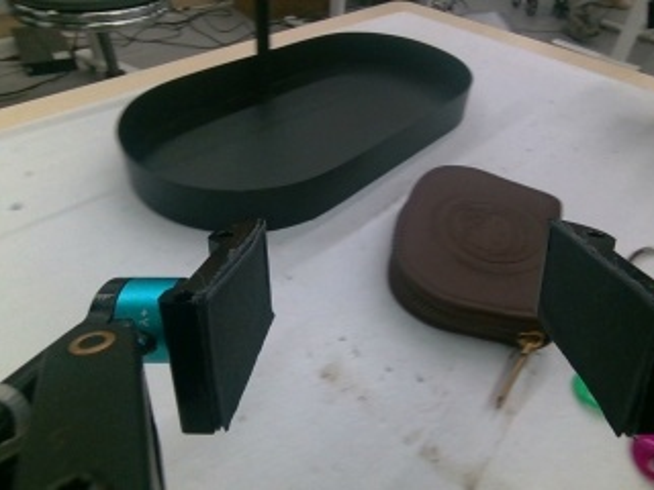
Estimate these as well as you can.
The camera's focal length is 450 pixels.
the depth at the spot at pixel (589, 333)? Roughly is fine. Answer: 84 millimetres.
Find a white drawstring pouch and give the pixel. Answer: The camera can't see the white drawstring pouch from here.
